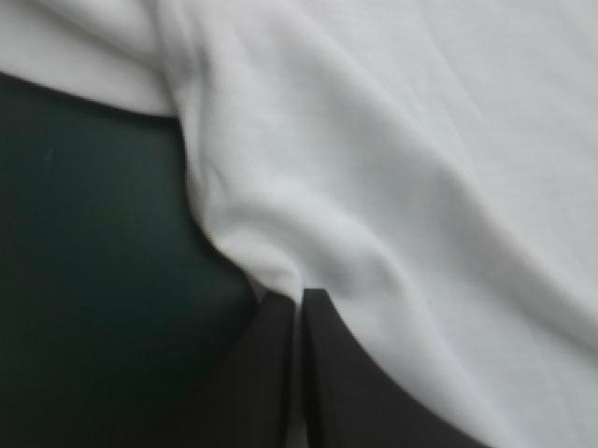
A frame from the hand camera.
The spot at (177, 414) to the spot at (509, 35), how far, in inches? Approximately 6.2 inches
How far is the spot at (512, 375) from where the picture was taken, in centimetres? Approximately 13.9 centimetres
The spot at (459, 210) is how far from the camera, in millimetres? Approximately 138 millimetres
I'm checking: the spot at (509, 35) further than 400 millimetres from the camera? No
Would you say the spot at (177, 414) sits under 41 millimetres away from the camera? No
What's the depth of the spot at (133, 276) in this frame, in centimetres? Approximately 11.8 centimetres
